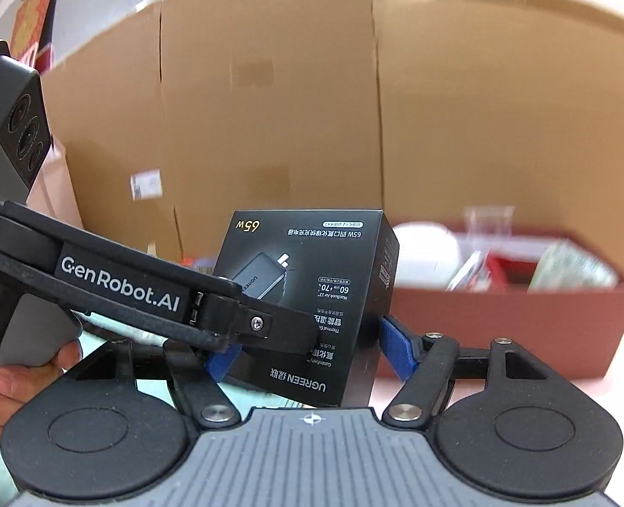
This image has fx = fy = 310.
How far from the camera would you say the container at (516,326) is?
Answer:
~218 millimeters.
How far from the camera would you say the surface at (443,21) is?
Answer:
~307 millimeters.
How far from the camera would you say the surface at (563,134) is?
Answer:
~302 millimeters.
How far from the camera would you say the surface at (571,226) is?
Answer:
~335 millimeters.
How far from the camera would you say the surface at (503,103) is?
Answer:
~319 millimeters.
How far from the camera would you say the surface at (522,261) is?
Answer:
~291 millimeters.
